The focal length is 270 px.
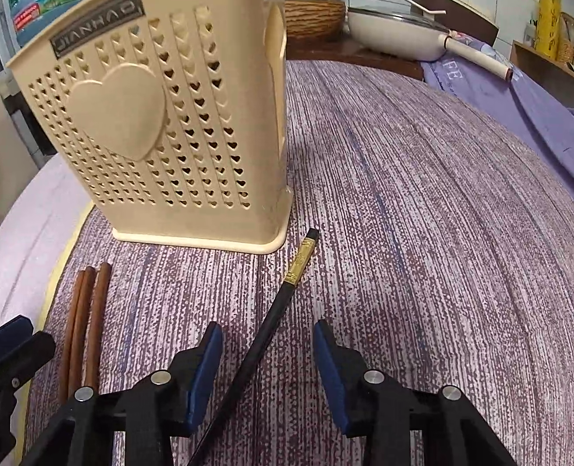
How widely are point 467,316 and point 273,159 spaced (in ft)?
0.442

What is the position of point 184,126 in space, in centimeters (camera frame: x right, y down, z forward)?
(-4.0, -4.4, 9.7)

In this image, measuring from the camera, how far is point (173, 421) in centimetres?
5.6

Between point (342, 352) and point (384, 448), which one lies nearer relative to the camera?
point (384, 448)

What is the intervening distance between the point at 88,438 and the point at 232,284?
0.112 metres

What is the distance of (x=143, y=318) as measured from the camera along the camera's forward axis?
0.430ft

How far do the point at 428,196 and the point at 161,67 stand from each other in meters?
0.192

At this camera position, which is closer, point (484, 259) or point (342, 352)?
point (342, 352)

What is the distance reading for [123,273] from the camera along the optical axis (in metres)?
0.153

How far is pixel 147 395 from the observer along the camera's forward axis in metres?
0.060

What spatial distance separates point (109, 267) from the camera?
15.5 centimetres

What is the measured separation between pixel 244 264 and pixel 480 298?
0.486 ft

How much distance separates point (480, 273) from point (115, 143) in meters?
0.221

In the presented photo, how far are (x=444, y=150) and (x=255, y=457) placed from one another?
0.967ft

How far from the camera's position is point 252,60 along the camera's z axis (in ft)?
0.252

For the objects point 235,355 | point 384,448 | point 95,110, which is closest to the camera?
point 384,448

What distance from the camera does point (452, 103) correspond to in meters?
0.337

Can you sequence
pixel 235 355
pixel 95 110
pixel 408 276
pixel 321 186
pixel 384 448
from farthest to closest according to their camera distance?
pixel 321 186
pixel 408 276
pixel 235 355
pixel 95 110
pixel 384 448

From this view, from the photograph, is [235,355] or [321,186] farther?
[321,186]

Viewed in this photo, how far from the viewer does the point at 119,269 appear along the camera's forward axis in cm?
15.5

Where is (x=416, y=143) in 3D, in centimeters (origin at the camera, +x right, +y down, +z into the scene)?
(13.1, -9.2, 24.0)

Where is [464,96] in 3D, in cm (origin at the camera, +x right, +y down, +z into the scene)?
(42.2, -33.3, 47.4)

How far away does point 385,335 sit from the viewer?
0.402 feet
